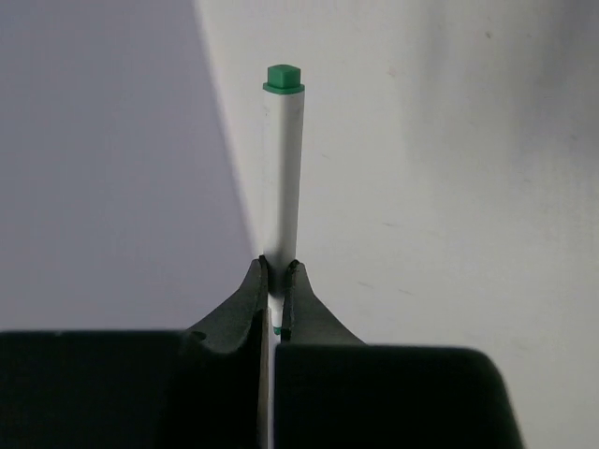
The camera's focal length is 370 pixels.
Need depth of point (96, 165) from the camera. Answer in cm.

46.6 cm.

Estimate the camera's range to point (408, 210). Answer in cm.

29.0 cm.

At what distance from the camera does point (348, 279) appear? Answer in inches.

15.0 in.

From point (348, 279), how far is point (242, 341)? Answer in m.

0.318 m.

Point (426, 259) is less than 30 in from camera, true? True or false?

True.

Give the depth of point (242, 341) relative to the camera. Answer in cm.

7.1 cm.

